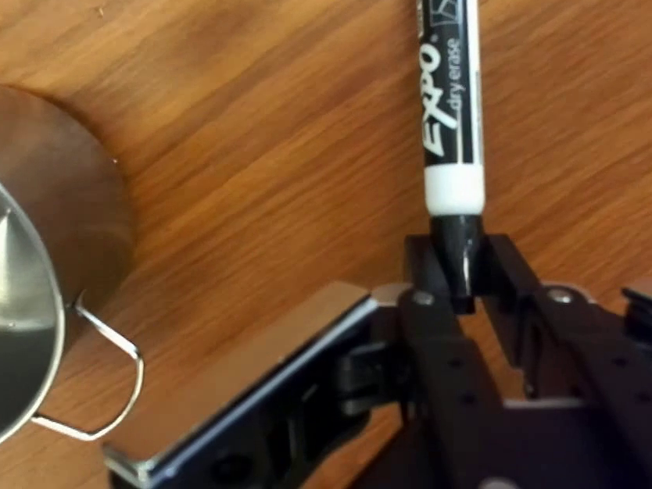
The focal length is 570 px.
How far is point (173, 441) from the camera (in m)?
0.09
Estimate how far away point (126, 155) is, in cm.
20.7
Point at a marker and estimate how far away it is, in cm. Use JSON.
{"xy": [461, 175], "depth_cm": 16.3}
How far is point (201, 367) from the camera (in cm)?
23.3
